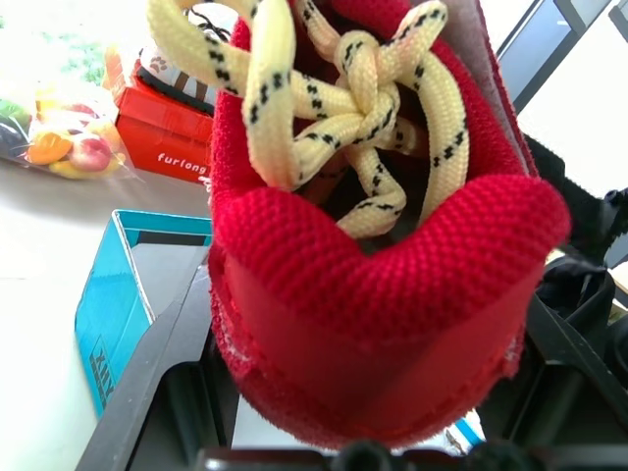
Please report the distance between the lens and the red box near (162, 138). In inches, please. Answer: That's 14.0 in.
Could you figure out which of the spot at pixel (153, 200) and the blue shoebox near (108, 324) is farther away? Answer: the spot at pixel (153, 200)
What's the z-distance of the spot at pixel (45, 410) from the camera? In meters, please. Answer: About 0.179 m.
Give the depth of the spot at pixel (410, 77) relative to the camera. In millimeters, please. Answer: I'd say 62 mm.
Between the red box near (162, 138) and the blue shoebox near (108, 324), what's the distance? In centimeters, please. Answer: Estimated: 21.2 cm.
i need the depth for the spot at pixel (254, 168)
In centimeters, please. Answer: It's roughly 6.1 cm from the lens.
